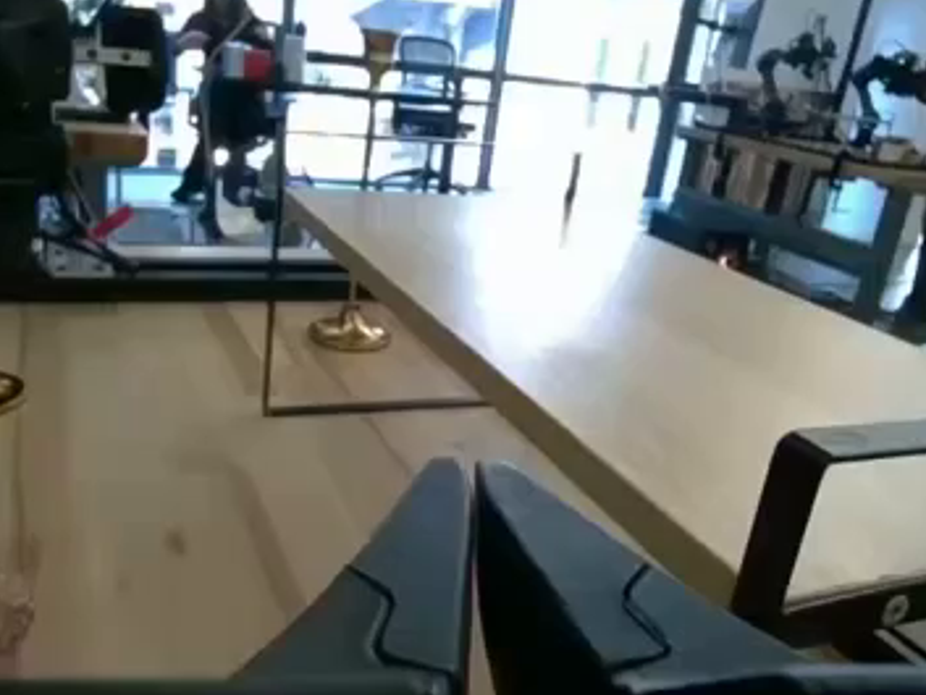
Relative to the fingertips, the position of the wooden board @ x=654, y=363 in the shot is higher.
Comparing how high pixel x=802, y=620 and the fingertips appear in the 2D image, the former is lower.
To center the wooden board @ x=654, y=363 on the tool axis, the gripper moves 7.2 cm to the right and 4.7 cm down.
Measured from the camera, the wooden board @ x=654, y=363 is 28.6 cm away.
